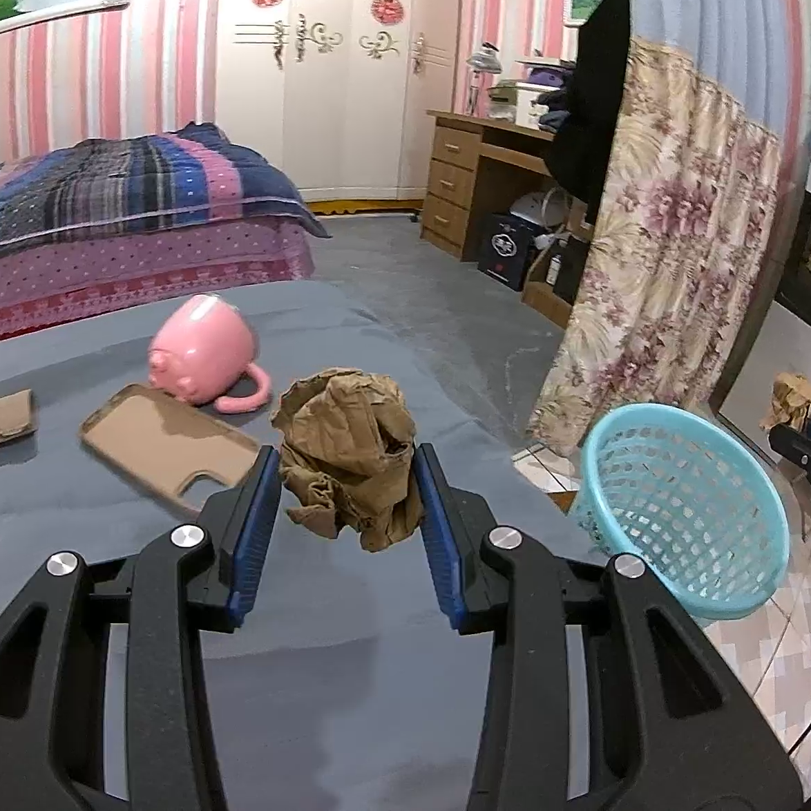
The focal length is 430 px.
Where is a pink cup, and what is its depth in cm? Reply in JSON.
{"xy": [204, 356], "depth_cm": 31.2}
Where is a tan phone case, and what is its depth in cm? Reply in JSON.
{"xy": [169, 449], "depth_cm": 29.0}
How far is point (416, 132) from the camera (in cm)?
252.0
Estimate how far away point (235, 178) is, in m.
1.024
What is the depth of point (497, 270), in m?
1.910
